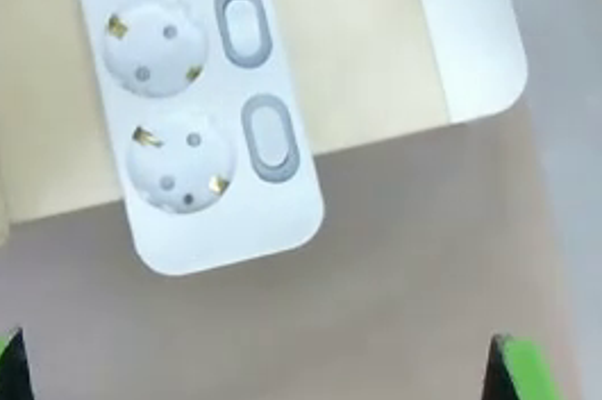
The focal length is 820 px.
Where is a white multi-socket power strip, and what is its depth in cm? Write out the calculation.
Pixel: (205, 121)
Edges: (95, 55), (273, 10)
Span in the image = sqrt((273 - 95)^2 + (55 - 10)^2) = 184 px
Actual span: about 6.6 cm
Depth = focal length * actual span / span in the image = 820 * 6.6 / 184 = 29.4 cm
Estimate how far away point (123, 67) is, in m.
0.29
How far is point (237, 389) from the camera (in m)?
0.38
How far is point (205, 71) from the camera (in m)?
0.29
